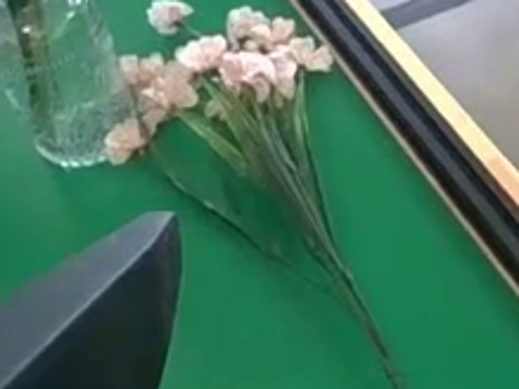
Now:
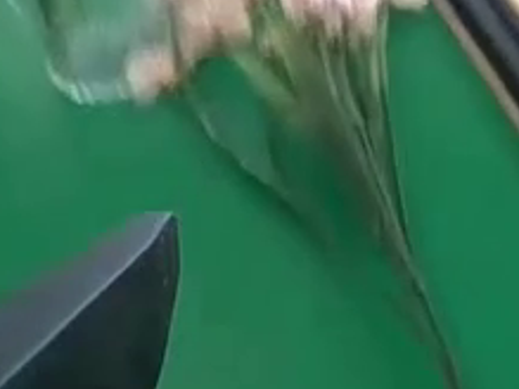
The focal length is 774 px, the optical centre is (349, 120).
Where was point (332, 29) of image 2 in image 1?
[262, 95]
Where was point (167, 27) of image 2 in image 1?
[131, 104]
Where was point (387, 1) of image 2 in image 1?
[302, 67]
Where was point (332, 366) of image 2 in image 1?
[290, 342]
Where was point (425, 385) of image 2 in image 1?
[357, 346]
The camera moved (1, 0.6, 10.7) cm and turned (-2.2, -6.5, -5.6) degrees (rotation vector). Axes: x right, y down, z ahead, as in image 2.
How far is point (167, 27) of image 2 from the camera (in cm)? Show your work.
Same point in image 1: (131, 104)
Lens distortion: small
Without the rotation = (131, 104) rotated by (2.2, 6.5, 5.6) degrees = (227, 59)
Shift in x = 227 − 167 = 60 px
Pixels from centre = 227 − 349 = -122 px
Depth = (focal length × move right − pixels from centre × move ahead) / shift = (774 × 1 − (-122) × 10.7) / 60 = (774 − (-1305.4)) / 60 = 2079.4 / 60 = 34.7 cm
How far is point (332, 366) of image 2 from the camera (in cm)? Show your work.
Same point in image 1: (290, 342)
Lens distortion: small
Without the rotation = (290, 342) rotated by (2.2, 6.5, 5.6) degrees = (358, 307)
Shift in y = 307 − 366 = -59 px
Pixels from centre = 307 − 120 = 187 px
Depth = (focal length × move down − pixels from centre × move ahead) / shift = (774 × 0.6 − 187 × 10.7) / (-59) = (464.4 − 2000.9) / (-59) = -1536.5 / (-59) = 26.0 cm
